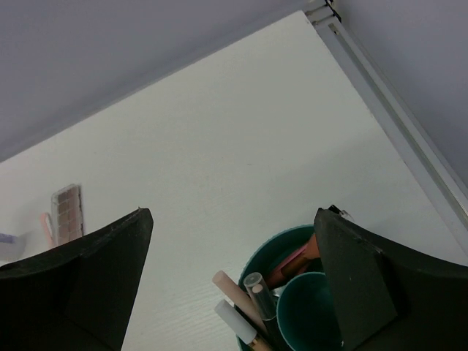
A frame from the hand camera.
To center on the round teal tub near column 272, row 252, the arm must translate right.
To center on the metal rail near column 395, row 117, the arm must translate right.
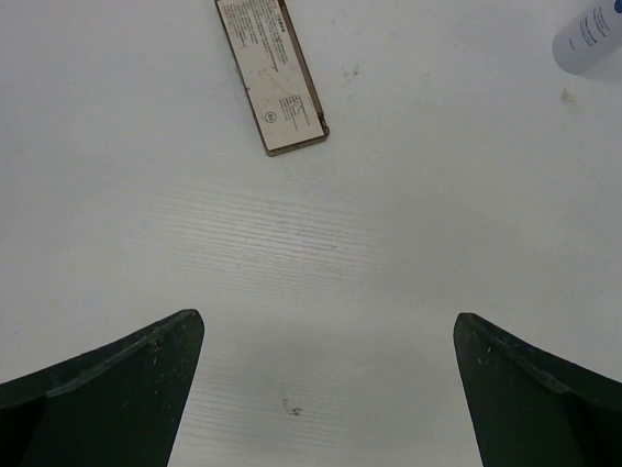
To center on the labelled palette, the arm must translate left.
